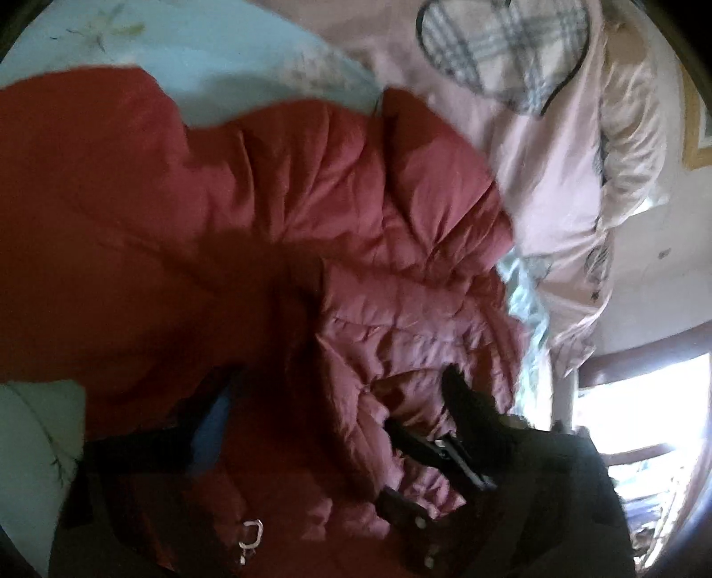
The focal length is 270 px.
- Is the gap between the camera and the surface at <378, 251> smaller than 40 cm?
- Yes.
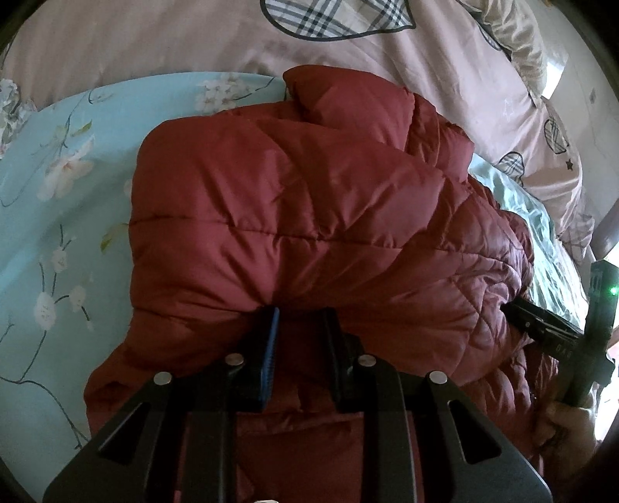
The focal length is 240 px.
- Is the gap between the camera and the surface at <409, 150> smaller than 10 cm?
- No.
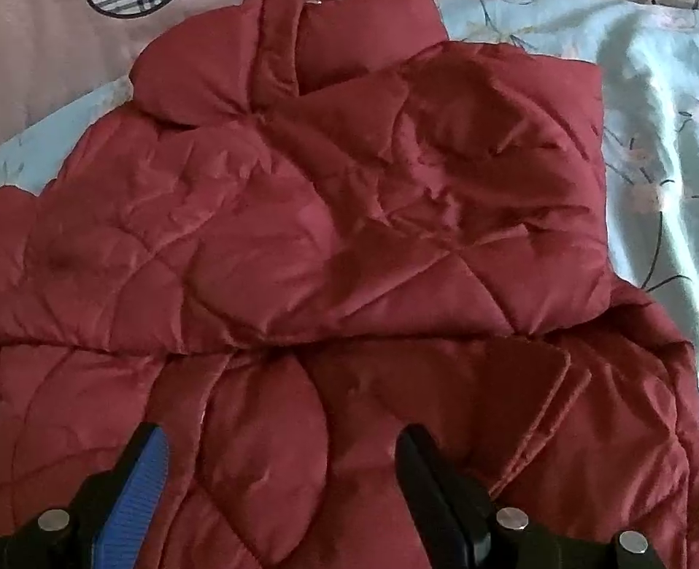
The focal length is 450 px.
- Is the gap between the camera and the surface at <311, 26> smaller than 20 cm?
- No.
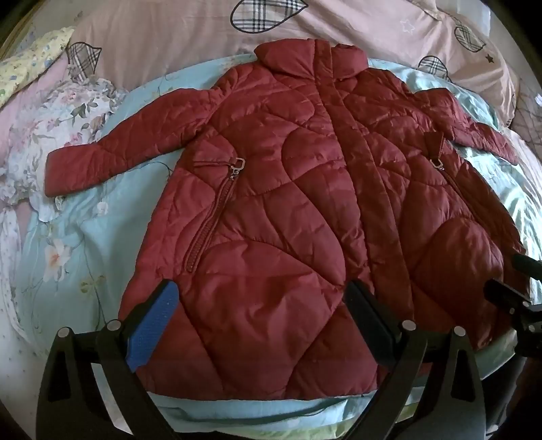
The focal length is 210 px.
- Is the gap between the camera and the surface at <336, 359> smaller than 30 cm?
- Yes.
